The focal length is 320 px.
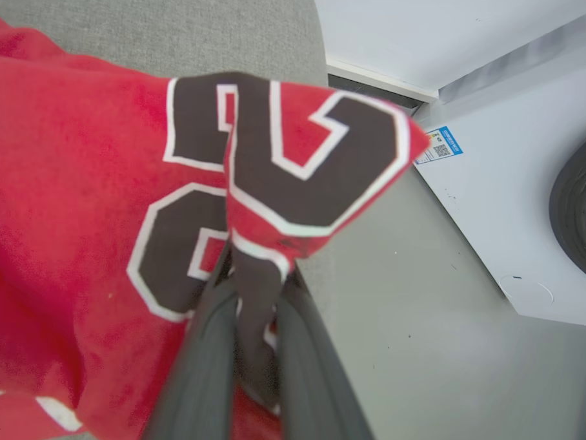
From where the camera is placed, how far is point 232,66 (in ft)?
0.65

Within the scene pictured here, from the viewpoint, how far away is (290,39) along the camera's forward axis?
0.775 feet

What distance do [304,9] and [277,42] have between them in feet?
0.19

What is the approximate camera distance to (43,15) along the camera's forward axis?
136 millimetres

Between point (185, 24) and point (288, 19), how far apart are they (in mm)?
92

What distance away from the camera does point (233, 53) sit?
0.654 feet

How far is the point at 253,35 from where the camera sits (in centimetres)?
21.3

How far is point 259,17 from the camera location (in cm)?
22.0

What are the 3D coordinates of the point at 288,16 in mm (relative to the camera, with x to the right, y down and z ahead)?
(-4, -156, 241)

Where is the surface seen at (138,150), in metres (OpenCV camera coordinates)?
(-0.063, -0.029, 0.121)

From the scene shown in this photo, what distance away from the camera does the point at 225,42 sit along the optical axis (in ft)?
0.65

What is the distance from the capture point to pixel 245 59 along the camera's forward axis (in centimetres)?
20.5
